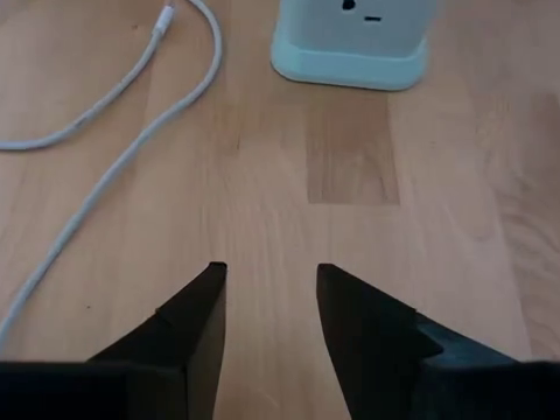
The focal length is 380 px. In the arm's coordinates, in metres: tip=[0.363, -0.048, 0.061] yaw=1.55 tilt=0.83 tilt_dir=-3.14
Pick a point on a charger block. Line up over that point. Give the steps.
Charger block: pixel (349, 42)
Going straight down, the gripper lands at: (261, 322)
Offset right in the picture: about 0.047 m
Offset up in the picture: about 0.128 m
Picture right, in the arm's axes = (cos(yaw), sin(yaw)) = (cos(1.55), sin(1.55)) = (0.021, 1.000)
Picture up, in the arm's axes = (-sin(yaw), cos(yaw)) = (-1.000, 0.021)
Move = offset right * picture right + offset up * picture up = 0.047 * (0.021, 1.000) + 0.128 * (-1.000, 0.021) = (-0.127, 0.050) m
Target = tip + move = (0.363, -0.048) + (-0.127, 0.050) = (0.236, 0.002) m
Length of the move = sqrt((-0.127)^2 + 0.050^2) = 0.136 m
Lined up before moving (within 0.02 m)? 0.136 >= 0.02, so no
